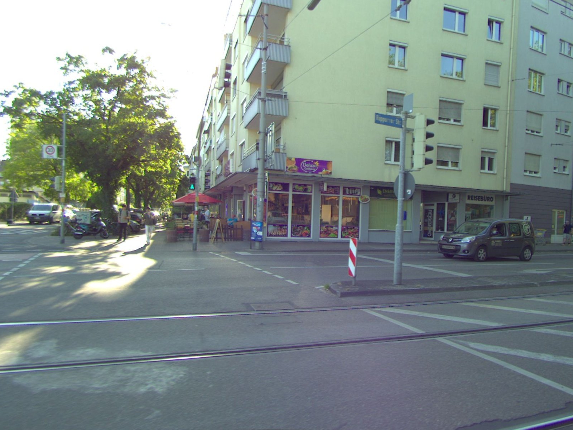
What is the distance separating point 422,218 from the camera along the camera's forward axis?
24438mm

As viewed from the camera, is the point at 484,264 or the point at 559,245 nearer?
the point at 484,264

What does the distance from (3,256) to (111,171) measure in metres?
10.7

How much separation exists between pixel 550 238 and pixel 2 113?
3561 cm

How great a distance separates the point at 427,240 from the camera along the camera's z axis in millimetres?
21902

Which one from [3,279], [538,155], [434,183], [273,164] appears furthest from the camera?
[538,155]

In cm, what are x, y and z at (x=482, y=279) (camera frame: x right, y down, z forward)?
(453, 144, 833)

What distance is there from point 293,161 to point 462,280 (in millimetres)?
10888

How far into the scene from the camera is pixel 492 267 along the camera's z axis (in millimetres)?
11546

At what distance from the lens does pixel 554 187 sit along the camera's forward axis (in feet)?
87.8

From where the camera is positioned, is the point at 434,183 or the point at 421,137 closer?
the point at 421,137

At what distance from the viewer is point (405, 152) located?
786 centimetres

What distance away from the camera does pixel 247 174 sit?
18175 millimetres

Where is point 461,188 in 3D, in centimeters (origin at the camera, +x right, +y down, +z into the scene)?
(1049, -153, 2158)

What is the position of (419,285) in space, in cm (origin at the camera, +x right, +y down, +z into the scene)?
(272, 139, 735)

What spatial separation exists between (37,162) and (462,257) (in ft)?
216

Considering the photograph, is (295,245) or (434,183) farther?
(434,183)

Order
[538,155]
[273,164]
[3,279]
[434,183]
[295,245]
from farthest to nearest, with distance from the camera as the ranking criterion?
1. [538,155]
2. [434,183]
3. [273,164]
4. [295,245]
5. [3,279]

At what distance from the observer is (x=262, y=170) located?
1844 centimetres

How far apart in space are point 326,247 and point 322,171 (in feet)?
12.7

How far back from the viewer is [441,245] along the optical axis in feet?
48.9

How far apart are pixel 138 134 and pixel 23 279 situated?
1246 centimetres

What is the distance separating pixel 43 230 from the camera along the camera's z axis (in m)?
22.4
